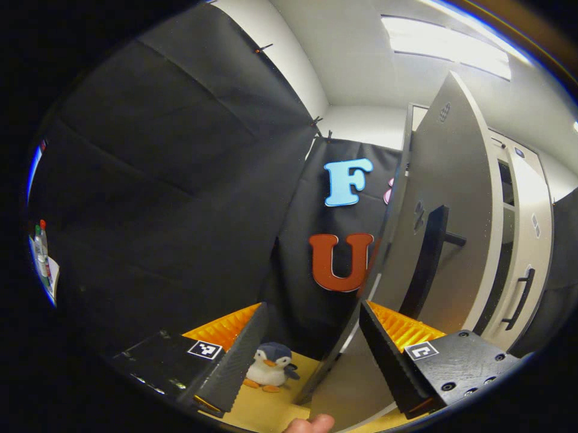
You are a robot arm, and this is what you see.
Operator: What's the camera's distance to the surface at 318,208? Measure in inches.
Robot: 33.4
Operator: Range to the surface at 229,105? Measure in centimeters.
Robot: 57.1
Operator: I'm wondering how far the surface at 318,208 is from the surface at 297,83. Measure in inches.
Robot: 61.2
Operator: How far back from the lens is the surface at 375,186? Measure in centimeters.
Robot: 76.8
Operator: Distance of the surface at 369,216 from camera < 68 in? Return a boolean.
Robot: True
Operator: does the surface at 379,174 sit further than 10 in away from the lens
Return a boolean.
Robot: True
